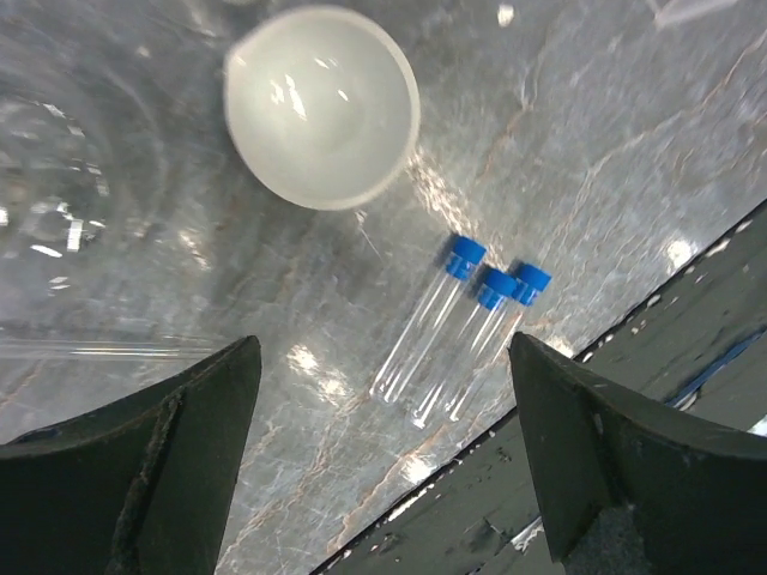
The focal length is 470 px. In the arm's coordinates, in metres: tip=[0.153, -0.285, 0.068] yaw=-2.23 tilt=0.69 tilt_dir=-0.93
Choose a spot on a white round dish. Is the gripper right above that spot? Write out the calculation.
White round dish: pixel (324, 104)
Spot straight below the gripper: (358, 304)
Error right in the image ≈ -0.014 m
Error up in the image ≈ 0.078 m
Image right, in the arm's axes = (cos(yaw), sin(yaw)) = (cos(-2.23), sin(-2.23)) = (-0.612, -0.790)
Image up, in the arm's axes = (-sin(yaw), cos(yaw)) = (0.790, -0.612)
Move = error right × image right + error up × image up = -0.014 × (-0.612, -0.790) + 0.078 × (0.790, -0.612) = (0.070, -0.037) m
New position = tip + move = (0.153, -0.285) + (0.070, -0.037) = (0.223, -0.322) m
Distance to move = √(0.070² + (-0.037)²) = 0.079 m
Lined up (within 0.02 m)? 0.079 ≥ 0.02, so no
